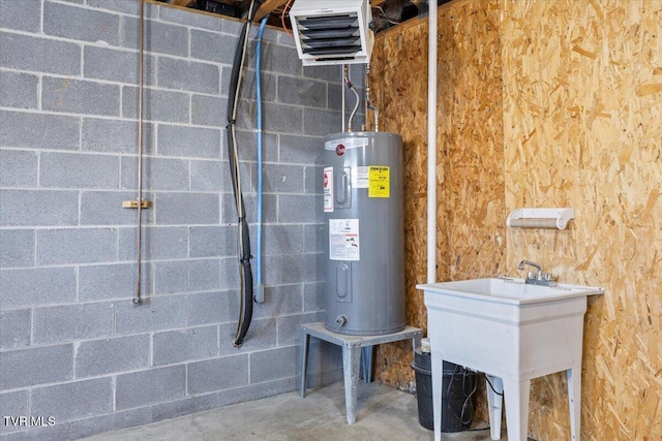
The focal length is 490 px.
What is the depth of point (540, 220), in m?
2.201
